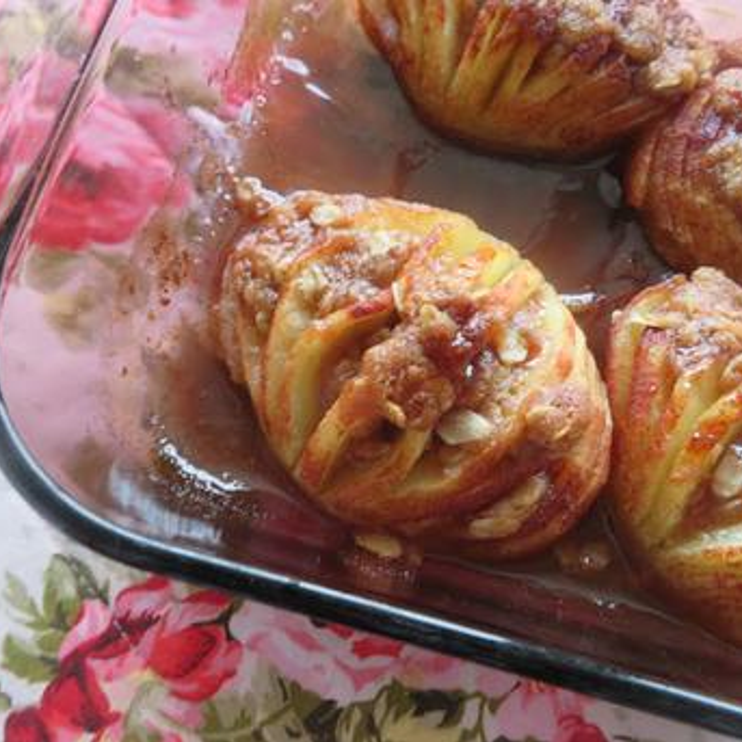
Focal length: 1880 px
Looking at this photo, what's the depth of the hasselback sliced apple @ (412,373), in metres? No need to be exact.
Close to 0.33 m.

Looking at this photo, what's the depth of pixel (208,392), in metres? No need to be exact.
Close to 0.36 m.

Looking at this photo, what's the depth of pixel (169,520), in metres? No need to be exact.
Close to 0.34 m.

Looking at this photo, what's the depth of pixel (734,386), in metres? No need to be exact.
Close to 0.34 m.

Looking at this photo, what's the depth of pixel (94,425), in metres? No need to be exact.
Close to 0.34 m.

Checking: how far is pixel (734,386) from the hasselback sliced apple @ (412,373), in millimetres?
The distance is about 58 mm.

